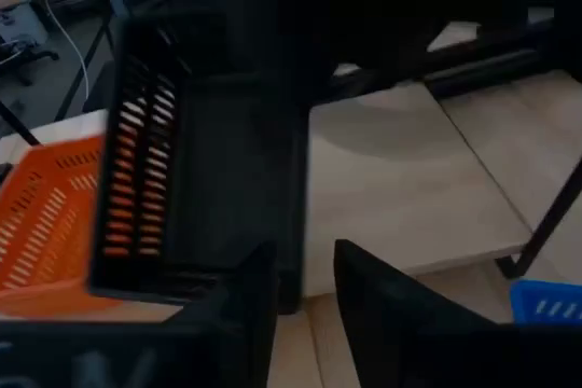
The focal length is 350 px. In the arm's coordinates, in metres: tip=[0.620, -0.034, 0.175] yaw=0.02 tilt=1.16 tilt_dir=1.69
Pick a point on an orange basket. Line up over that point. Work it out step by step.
Orange basket: at (15, 269)
Where the gripper would land: below the picture
Error right in the picture ≈ -0.248 m
Error up in the picture ≈ 0.092 m
Picture right, in the arm's axes = (cos(yaw), sin(yaw)) = (cos(0.02), sin(0.02)) = (1.000, 0.020)
Picture up, in the arm's axes = (-sin(yaw), cos(yaw)) = (-0.020, 1.000)
Move = error right × picture right + error up × picture up = -0.248 × (1.000, 0.020) + 0.092 × (-0.020, 1.000) = (-0.250, 0.087) m
Goal = tip + move = (0.620, -0.034) + (-0.250, 0.087) = (0.370, 0.053) m
Distance to move = √((-0.250)² + 0.087²) = 0.265 m
Lined up before moving (within 0.02 m)? 0.265 ≥ 0.02, so no
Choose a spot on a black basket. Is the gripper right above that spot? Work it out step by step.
Black basket: at (205, 165)
Where the gripper would land: below the picture
Error right in the picture ≈ -0.073 m
Error up in the picture ≈ 0.119 m
Picture right, in the arm's axes = (cos(yaw), sin(yaw)) = (cos(0.02), sin(0.02)) = (1.000, 0.020)
Picture up, in the arm's axes = (-sin(yaw), cos(yaw)) = (-0.020, 1.000)
Move = error right × picture right + error up × picture up = -0.073 × (1.000, 0.020) + 0.119 × (-0.020, 1.000) = (-0.075, 0.118) m
Goal = tip + move = (0.620, -0.034) + (-0.075, 0.118) = (0.545, 0.084) m
Distance to move = √((-0.075)² + 0.118²) = 0.140 m
Lined up (within 0.02 m)? 0.140 ≥ 0.02, so no
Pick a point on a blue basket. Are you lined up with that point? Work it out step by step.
Blue basket: at (552, 303)
Where the gripper would land: below the picture
Error right in the picture ≈ 0.123 m
Error up in the picture ≈ 0.037 m
Picture right, in the arm's axes = (cos(yaw), sin(yaw)) = (cos(0.02), sin(0.02)) = (1.000, 0.020)
Picture up, in the arm's axes = (-sin(yaw), cos(yaw)) = (-0.020, 1.000)
Move = error right × picture right + error up × picture up = 0.123 × (1.000, 0.020) + 0.037 × (-0.020, 1.000) = (0.122, 0.039) m
Goal = tip + move = (0.620, -0.034) + (0.122, 0.039) = (0.742, 0.005) m
Distance to move = √(0.122² + 0.039²) = 0.128 m
Lined up (within 0.02 m)? 0.128 ≥ 0.02, so no
